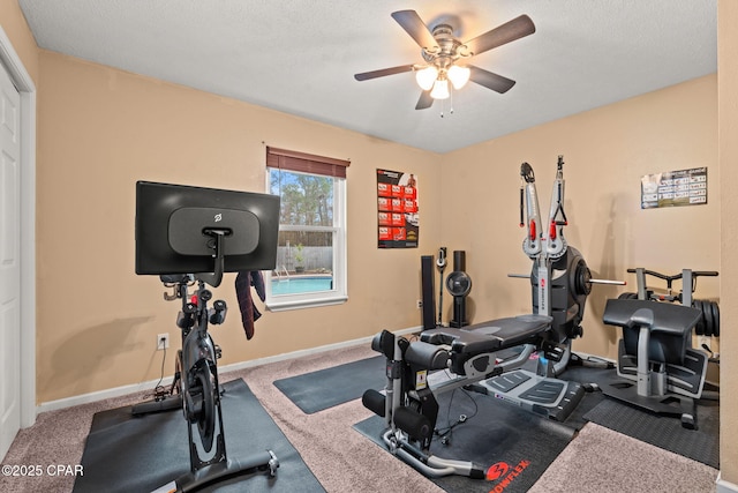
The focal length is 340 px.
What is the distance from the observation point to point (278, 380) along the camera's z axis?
2941 millimetres

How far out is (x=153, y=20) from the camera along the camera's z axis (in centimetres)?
209

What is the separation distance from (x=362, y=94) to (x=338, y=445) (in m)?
2.75

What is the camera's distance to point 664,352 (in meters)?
2.44

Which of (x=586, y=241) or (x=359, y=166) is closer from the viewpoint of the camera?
(x=586, y=241)

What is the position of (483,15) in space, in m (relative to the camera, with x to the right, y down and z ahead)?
(0.68, -1.37, 2.00)

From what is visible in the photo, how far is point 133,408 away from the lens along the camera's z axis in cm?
235

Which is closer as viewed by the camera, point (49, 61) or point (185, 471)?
point (185, 471)

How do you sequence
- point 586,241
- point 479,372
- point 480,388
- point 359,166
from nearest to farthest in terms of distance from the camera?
point 479,372
point 480,388
point 586,241
point 359,166

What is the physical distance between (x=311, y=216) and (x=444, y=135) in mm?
1904

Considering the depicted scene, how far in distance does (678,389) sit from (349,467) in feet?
8.09

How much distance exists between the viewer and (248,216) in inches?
60.4

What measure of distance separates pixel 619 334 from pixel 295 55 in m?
3.75

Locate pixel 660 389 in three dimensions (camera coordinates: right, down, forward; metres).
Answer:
(2.12, 1.04, 2.46)

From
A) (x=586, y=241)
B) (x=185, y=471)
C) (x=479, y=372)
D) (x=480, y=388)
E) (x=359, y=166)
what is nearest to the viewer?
(x=185, y=471)

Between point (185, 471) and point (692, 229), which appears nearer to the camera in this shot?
point (185, 471)

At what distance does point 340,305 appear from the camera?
3.87 metres

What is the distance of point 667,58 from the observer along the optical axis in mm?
2475

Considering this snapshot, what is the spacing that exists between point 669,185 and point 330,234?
3.23 meters

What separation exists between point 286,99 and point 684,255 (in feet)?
12.3

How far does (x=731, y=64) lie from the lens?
57.5 inches

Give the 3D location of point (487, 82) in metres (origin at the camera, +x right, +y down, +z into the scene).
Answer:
(0.82, -1.13, 2.33)

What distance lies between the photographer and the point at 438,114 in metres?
3.51
